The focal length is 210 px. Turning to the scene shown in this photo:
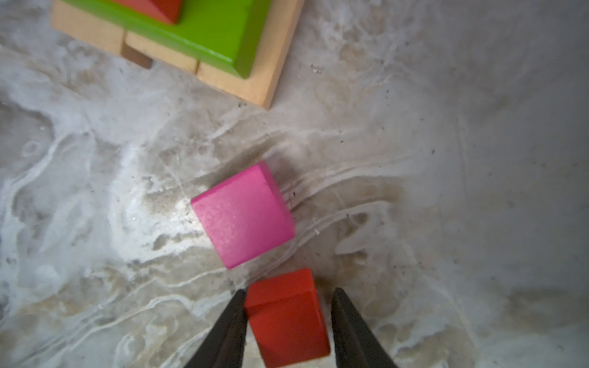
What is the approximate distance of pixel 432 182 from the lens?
8.8cm

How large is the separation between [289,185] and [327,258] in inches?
1.43

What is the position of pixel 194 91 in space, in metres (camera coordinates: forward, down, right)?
(0.084, -0.035, -0.039)

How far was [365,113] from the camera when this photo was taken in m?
0.084

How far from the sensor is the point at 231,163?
8.9 centimetres

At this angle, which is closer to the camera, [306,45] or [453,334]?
[306,45]

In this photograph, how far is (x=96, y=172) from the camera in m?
0.091

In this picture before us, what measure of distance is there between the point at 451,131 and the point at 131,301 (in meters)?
0.163

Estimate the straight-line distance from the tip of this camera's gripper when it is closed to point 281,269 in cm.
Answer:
1.3

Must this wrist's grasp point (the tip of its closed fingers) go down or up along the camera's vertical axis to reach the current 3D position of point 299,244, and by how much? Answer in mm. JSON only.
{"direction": "up", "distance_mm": 24}

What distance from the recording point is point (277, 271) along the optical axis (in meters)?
0.097

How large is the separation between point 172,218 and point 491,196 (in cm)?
14.0

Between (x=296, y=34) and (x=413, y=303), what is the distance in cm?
12.2

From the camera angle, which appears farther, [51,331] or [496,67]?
[51,331]

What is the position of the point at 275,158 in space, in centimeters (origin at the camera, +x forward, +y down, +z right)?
(8.8, -1.0, -0.6)

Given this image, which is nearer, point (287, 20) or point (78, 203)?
point (287, 20)

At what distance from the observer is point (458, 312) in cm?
9.8

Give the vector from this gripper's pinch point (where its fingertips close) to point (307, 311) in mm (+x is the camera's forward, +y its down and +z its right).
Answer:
(-12, -2, 8)

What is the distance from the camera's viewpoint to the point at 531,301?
0.097m

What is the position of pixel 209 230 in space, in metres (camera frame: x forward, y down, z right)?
(0.078, 0.017, -0.030)

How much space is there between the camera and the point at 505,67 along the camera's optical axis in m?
0.080

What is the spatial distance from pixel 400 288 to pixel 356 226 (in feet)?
0.119

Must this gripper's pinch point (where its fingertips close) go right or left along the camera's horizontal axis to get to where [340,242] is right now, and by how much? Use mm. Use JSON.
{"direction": "right", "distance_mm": 24}

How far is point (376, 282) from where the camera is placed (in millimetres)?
97

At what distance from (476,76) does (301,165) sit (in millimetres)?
75
